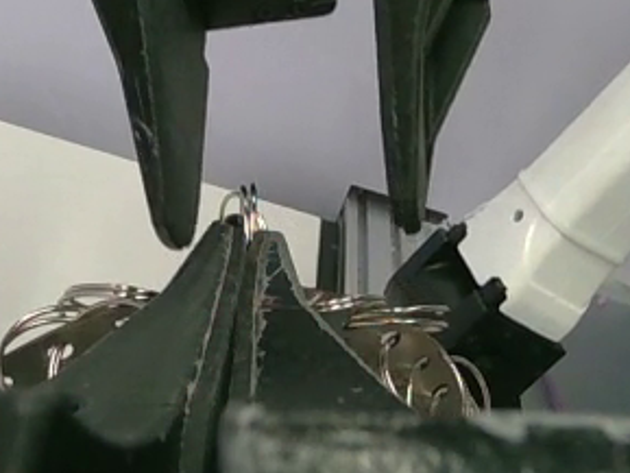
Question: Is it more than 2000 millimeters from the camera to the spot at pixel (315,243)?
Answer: Nope

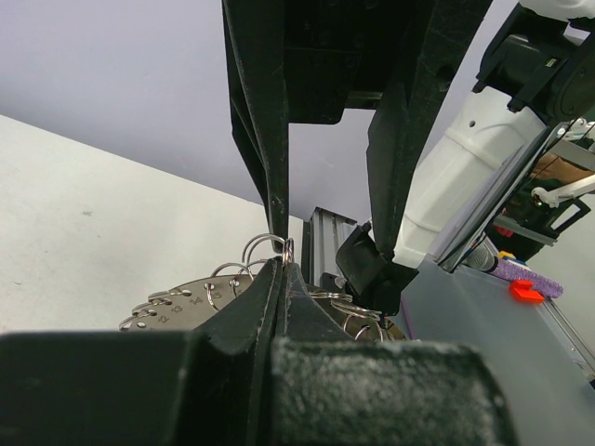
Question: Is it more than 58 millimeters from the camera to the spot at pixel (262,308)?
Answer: Yep

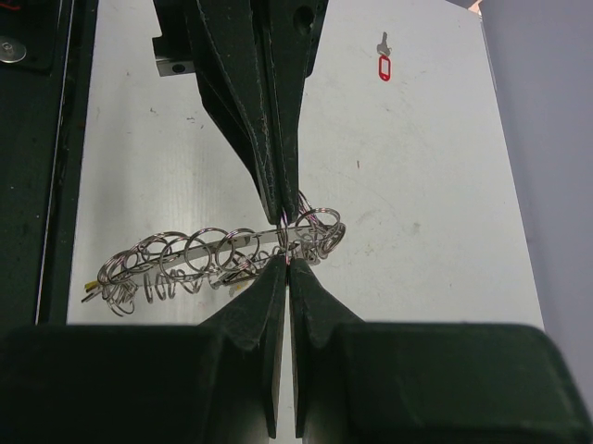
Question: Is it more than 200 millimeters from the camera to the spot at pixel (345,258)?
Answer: Yep

